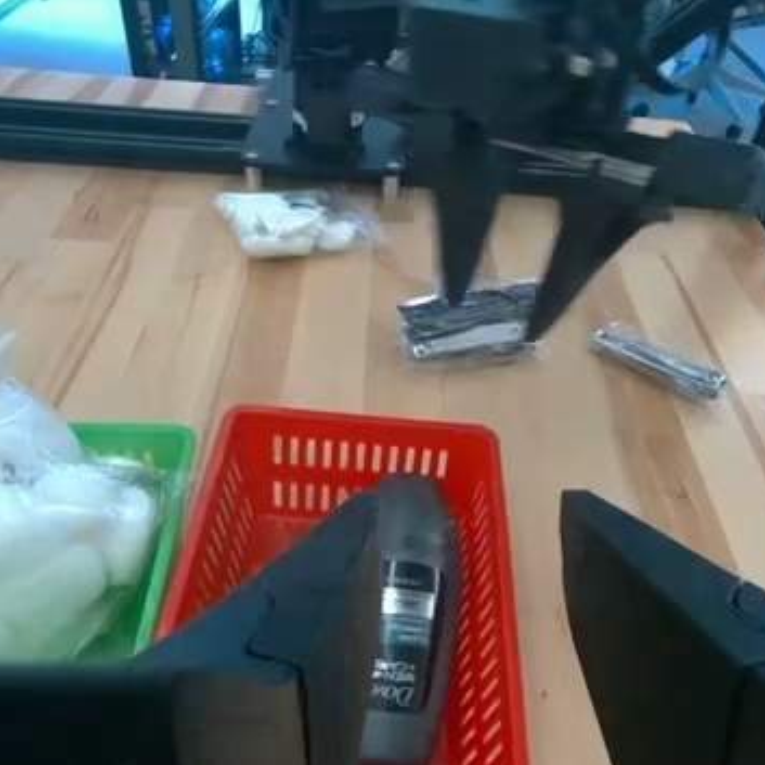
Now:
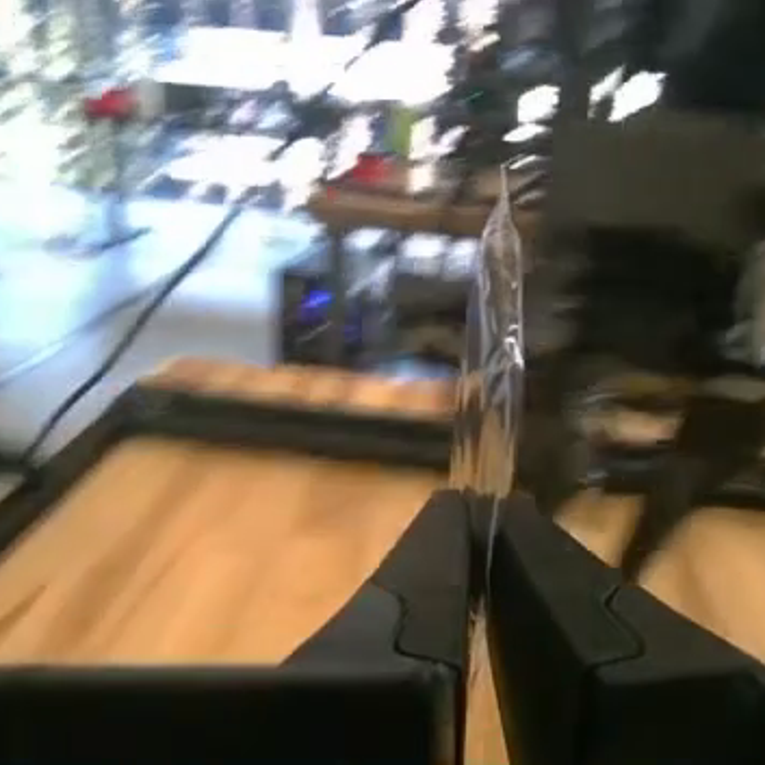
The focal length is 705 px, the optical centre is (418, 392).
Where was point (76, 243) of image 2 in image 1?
out of view
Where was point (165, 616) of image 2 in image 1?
out of view
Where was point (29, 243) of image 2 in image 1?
out of view
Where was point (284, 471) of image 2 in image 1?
[54, 177]
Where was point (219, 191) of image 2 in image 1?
out of view
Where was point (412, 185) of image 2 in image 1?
out of view
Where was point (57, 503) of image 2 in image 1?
out of view
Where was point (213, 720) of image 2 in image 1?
on the gripper
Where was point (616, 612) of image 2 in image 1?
on the gripper
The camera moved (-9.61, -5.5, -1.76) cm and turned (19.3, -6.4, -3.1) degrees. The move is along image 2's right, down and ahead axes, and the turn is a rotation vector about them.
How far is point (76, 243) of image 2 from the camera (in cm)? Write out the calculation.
In image 1: out of view, so can't triangulate
Estimated depth ≈ 445.7 cm
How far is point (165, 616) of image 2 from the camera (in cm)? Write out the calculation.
In image 1: out of view, so can't triangulate
Estimated depth ≈ 43.9 cm
